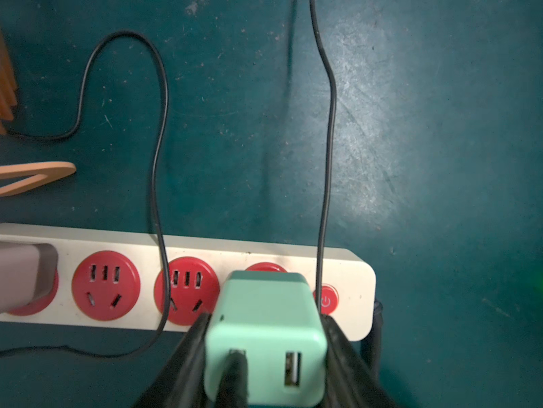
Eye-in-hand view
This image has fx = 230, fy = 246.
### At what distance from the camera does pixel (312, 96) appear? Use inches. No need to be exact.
Depth: 6 in.

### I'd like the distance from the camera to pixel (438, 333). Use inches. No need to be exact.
Approximately 7 in.

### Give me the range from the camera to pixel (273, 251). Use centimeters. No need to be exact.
Somewhere near 14 cm.

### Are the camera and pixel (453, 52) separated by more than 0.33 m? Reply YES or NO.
NO

